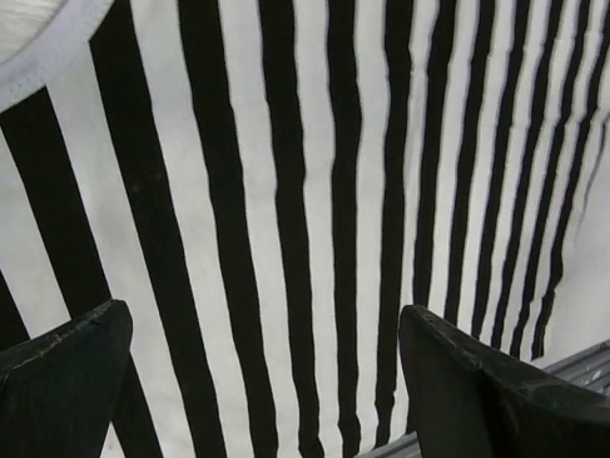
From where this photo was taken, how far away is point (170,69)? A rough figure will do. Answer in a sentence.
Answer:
Point (170,69) has a depth from the camera of 204 mm.
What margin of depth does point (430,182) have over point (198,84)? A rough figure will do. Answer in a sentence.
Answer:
Behind point (198,84), at a greater camera distance, sits point (430,182), by 118 mm.
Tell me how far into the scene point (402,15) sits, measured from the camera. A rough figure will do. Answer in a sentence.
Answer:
From the lens, point (402,15) is about 267 mm away.
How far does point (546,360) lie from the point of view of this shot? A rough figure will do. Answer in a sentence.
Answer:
The distance between the camera and point (546,360) comes out to 589 mm.
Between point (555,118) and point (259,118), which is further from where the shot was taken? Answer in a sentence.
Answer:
Of point (259,118) and point (555,118), the one farther from the camera is point (555,118).
